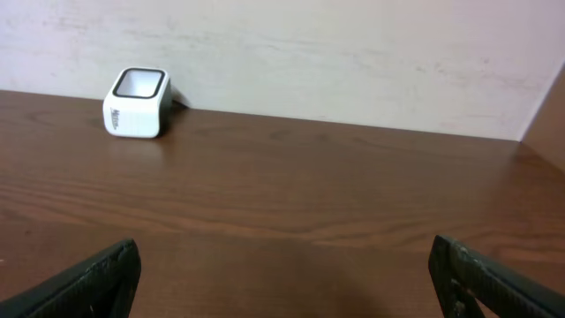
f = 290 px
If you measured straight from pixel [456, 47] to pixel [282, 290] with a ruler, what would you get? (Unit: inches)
21.6
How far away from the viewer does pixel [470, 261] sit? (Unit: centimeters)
7.5
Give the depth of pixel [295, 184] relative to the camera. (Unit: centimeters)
41.3
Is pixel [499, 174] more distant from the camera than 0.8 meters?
no
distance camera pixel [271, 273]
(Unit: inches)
11.1
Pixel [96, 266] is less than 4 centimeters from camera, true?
no
